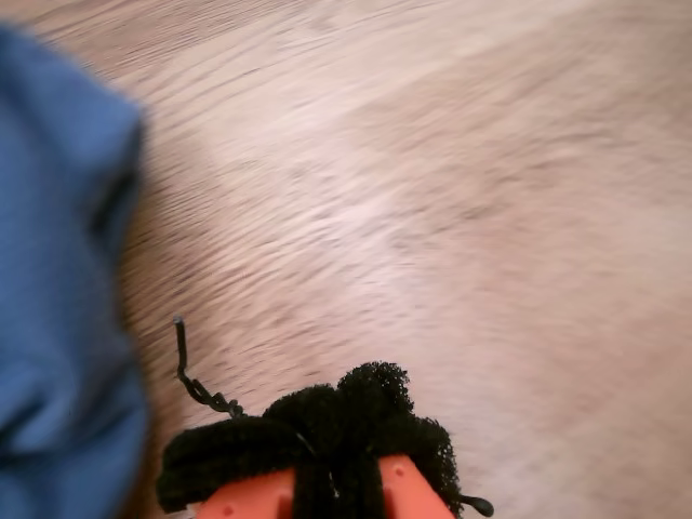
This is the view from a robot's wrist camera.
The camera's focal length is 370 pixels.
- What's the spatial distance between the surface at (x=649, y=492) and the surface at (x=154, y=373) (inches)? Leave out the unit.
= 6.2
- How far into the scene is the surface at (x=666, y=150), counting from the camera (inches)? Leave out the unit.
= 5.5
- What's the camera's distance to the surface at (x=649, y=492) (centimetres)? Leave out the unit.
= 10.3
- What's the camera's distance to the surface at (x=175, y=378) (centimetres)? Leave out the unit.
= 12.4
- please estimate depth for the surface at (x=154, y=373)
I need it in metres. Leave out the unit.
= 0.125
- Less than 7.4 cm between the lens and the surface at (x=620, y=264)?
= nope
